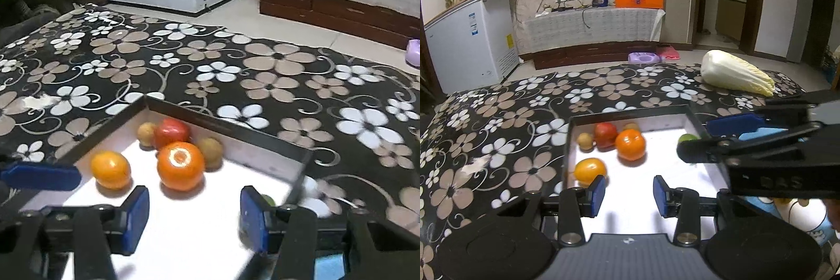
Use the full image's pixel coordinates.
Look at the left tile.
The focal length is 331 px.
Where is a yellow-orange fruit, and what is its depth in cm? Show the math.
Position in the image: (111, 171)
Endpoints: (110, 150), (110, 189)
Span in the image = 189 − 150 = 39 px
Real span ≈ 3.2 cm
Depth = focal length × real span / span in the image = 331 × 3.2 / 39 = 27.2 cm
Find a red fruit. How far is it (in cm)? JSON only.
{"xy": [174, 133], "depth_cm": 29.1}
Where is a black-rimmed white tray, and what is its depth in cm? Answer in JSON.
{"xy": [223, 127], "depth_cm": 28.4}
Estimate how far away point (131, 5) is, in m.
2.139
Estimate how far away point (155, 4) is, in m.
1.998
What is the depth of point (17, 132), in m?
0.360
